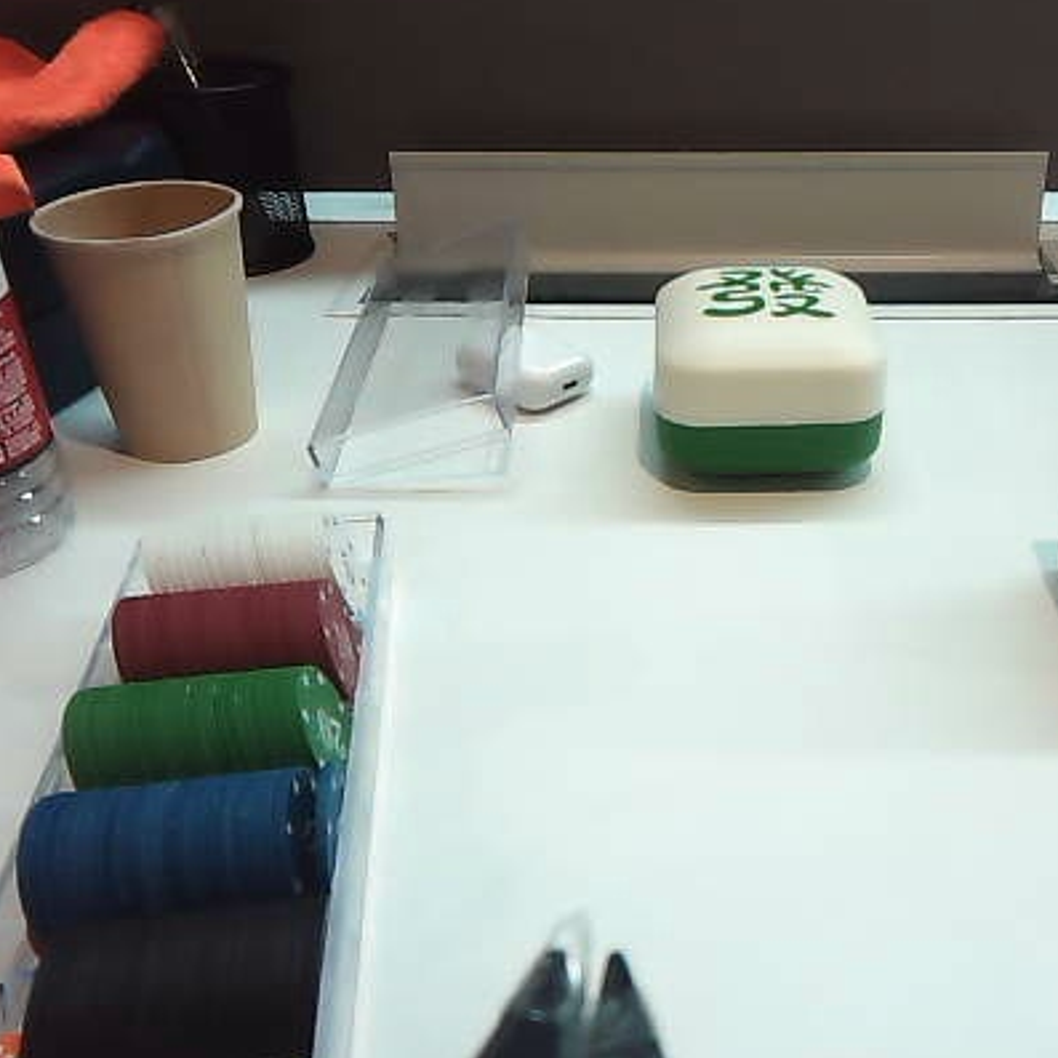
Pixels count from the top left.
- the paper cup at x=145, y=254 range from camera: 17 in
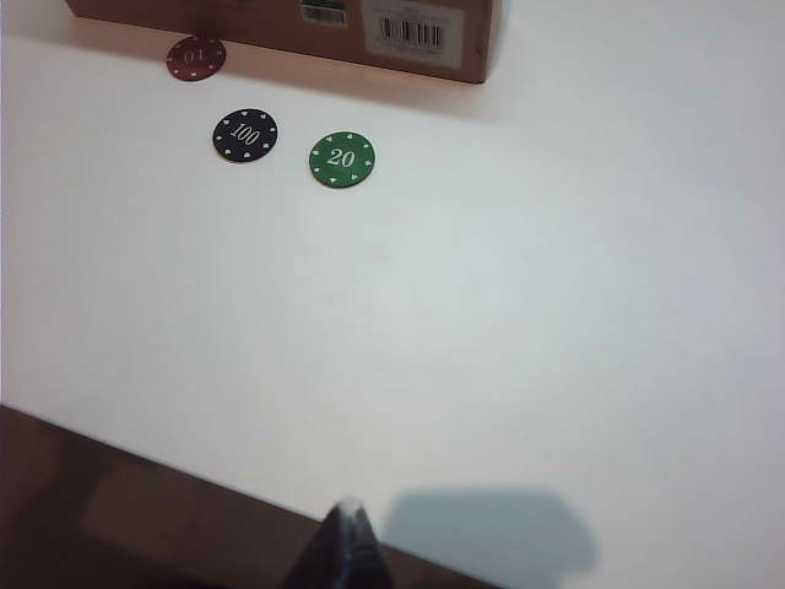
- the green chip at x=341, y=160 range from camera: 13 in
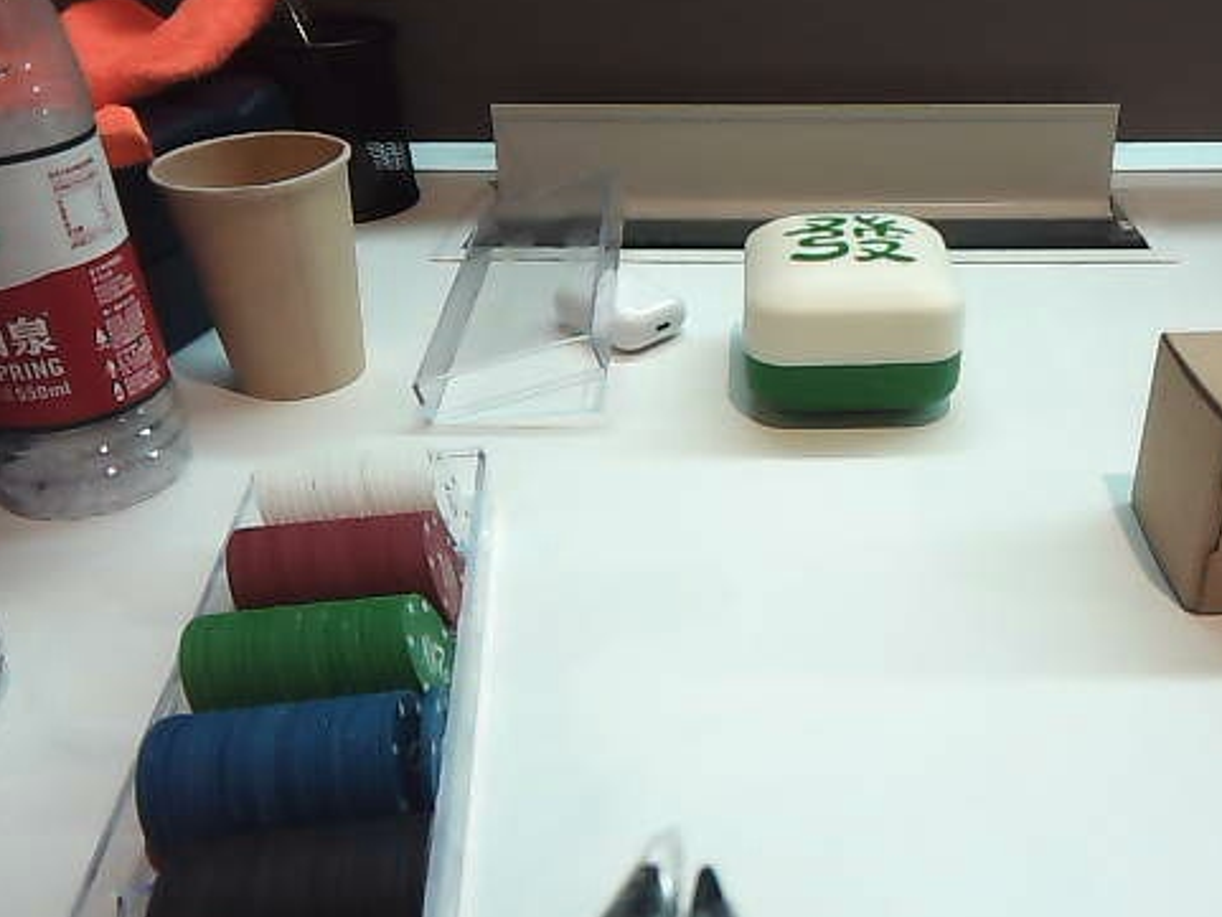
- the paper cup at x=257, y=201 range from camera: 17 in
